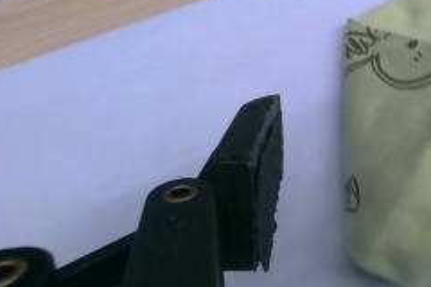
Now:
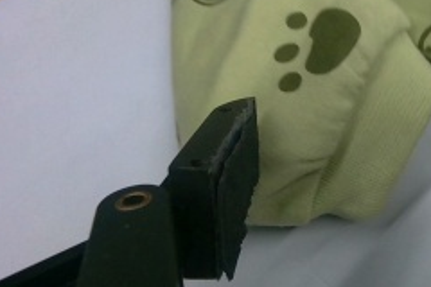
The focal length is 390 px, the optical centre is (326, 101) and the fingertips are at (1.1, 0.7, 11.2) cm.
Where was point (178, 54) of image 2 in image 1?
[358, 121]
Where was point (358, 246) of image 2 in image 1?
out of view
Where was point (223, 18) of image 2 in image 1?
[413, 106]
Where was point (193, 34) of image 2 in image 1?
[376, 108]
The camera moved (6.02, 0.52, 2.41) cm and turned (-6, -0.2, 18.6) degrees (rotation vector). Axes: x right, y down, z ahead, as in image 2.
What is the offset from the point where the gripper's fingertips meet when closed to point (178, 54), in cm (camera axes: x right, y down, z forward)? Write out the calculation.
In image 1: (358, 121)
Lens distortion: small
With the camera's turn undone = (358, 121) rotated by (6, 0.2, -18.6) degrees = (358, 69)
Parallax in x = 358 - 178 = 180 px
Pixels from centre = 358 - 326 = 32 px
Depth = (focal length * move right - pixels from centre * move ahead) / parallax = (390 * 6.02 - 32 * 2.41) / 180 = (2347.8 - 77.12) / 180 = 2270.68 / 180 = 12.6 cm
Right of the camera = (x - centre x) * depth / focal length = (178 - 326) * 12.6 / 390 = -4.8 cm
Down from the camera = (y - centre y) * depth / focal length = (54 - 101) * 12.6 / 390 = -1.5 cm
From the fingertips = (right, down, depth) - fingertips = (-4.8, -1.5, 12.6) - (1.1, 0.7, 11.2) = (-5.9, -2.2, 1.4) cm
Would the fingertips close on that exact spot? no
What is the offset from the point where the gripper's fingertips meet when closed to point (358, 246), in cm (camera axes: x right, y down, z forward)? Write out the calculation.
In image 1: out of view, so can't triangulate
Depth by eye ≈ 11.8 cm
Right of the camera = (x - centre x) * depth / focal length = (358 - 326) * 11.8 / 390 = 1.0 cm
Down from the camera = (y - centre y) * depth / focal length = (246 - 101) * 11.8 / 390 = 4.4 cm
From the fingertips = (right, down, depth) - fingertips = (1.0, 4.4, 11.8) - (1.1, 0.7, 11.2) = (-0.1, 3.7, 0.6) cm
Would the fingertips close on that exact spot? no
